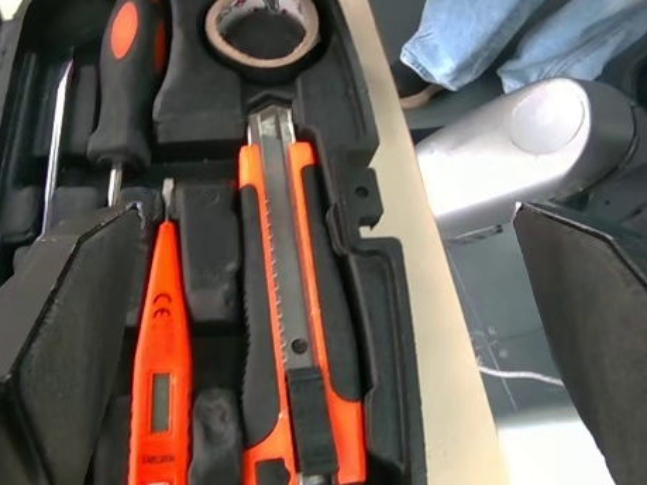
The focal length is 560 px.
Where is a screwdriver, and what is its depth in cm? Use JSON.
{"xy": [161, 378], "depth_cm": 16.8}
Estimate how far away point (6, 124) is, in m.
0.209
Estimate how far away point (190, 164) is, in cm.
22.0
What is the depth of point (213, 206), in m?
0.197
